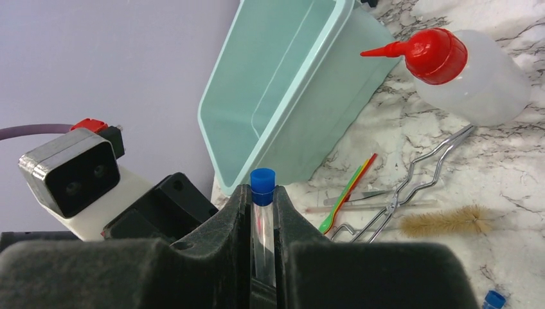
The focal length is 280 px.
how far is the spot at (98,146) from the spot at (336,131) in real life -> roughly 0.295 metres
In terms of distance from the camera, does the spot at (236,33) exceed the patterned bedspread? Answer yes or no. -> patterned bedspread not found
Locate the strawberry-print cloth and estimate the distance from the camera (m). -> not in the image
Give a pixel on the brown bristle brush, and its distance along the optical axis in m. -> (450,221), 0.285 metres
